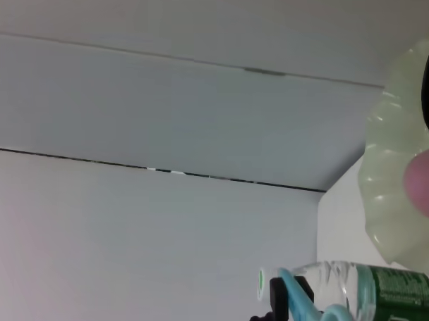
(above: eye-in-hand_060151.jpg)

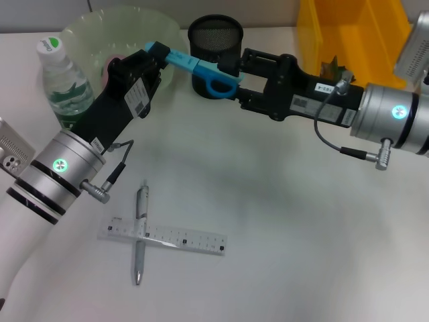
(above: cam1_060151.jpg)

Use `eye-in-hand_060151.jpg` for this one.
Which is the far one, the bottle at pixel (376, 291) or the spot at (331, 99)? The spot at (331, 99)
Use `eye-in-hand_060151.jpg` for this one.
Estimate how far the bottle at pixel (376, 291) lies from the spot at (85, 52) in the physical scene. 40.1 cm
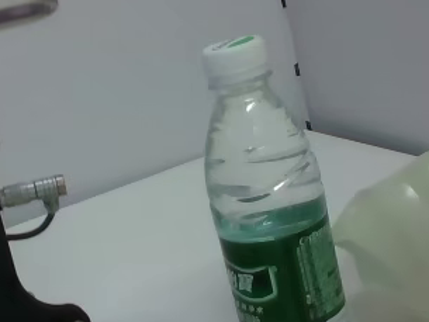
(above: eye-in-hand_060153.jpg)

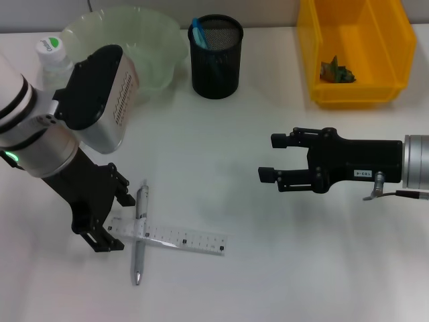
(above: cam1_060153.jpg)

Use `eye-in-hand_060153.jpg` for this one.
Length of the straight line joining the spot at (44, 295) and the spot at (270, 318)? 25.4 cm
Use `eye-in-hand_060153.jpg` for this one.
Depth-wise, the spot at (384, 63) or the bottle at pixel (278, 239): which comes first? The bottle at pixel (278, 239)
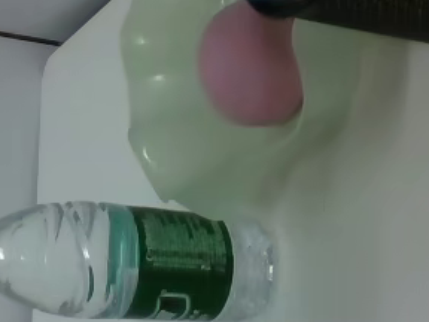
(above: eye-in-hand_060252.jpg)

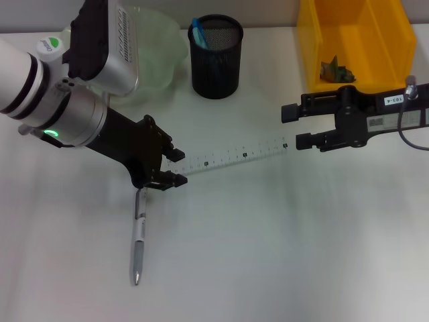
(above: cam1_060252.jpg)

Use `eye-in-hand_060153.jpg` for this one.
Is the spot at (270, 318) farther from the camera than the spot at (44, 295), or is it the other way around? The spot at (44, 295)
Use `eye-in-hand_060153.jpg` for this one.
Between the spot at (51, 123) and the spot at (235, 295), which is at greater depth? The spot at (51, 123)
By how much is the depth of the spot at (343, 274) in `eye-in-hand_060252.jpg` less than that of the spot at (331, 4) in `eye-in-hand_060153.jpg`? 38.8 cm
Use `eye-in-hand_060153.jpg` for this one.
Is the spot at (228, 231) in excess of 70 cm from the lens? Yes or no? No
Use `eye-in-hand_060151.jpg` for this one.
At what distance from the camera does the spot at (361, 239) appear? 62.4 cm
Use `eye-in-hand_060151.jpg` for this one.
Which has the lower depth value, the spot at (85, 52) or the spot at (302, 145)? The spot at (85, 52)
